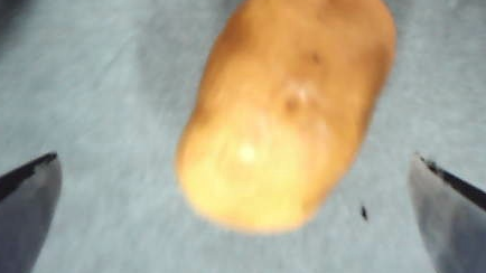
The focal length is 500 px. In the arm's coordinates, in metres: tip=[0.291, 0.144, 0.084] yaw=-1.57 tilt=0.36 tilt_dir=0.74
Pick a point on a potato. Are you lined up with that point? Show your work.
Potato: pixel (288, 97)
Going straight down, the gripper lands at: (258, 150)
Gap right in the picture: about 0.008 m
Gap up in the picture: about 0.016 m
Picture right, in the arm's axes = (cos(yaw), sin(yaw)) = (cos(-1.57), sin(-1.57)) = (0.001, -1.000)
Picture up, in the arm's axes = (-sin(yaw), cos(yaw)) = (1.000, 0.001)
Move = gap right * picture right + gap up * picture up = 0.008 * (0.001, -1.000) + 0.016 * (1.000, 0.001) = (0.016, -0.008) m
Target = tip + move = (0.291, 0.144) + (0.016, -0.008) = (0.307, 0.136) m
Distance to move = sqrt(0.016^2 + (-0.008)^2) = 0.018 m
Lined up (within 0.02 m)? 0.018 < 0.02, so yes
